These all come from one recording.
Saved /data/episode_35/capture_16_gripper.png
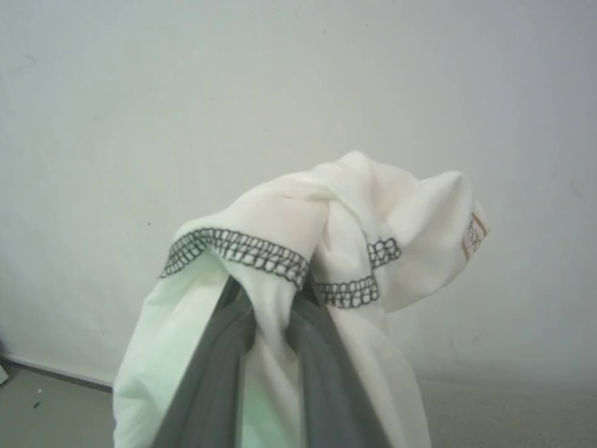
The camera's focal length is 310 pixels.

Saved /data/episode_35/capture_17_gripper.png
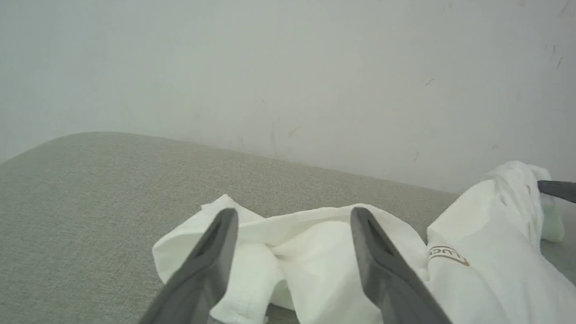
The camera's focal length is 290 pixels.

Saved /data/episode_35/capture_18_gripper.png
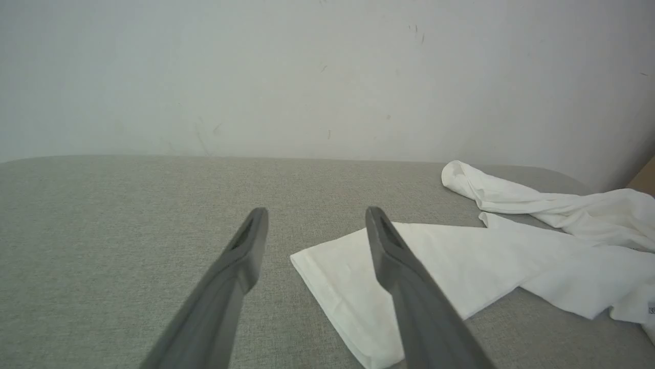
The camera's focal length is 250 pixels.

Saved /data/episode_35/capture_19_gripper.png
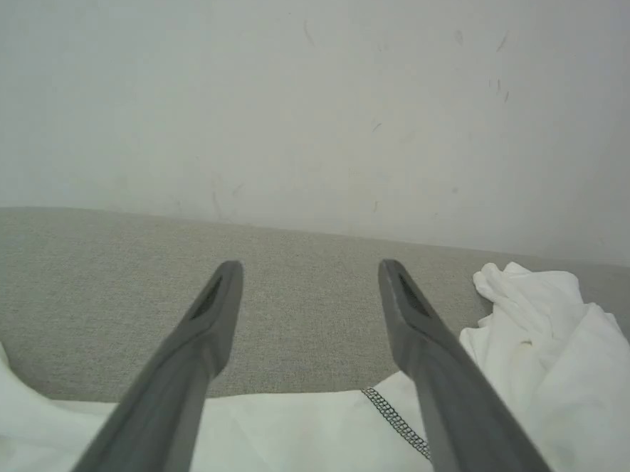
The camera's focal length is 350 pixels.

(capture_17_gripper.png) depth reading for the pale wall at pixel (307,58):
473 millimetres
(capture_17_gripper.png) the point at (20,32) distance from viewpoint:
520 millimetres
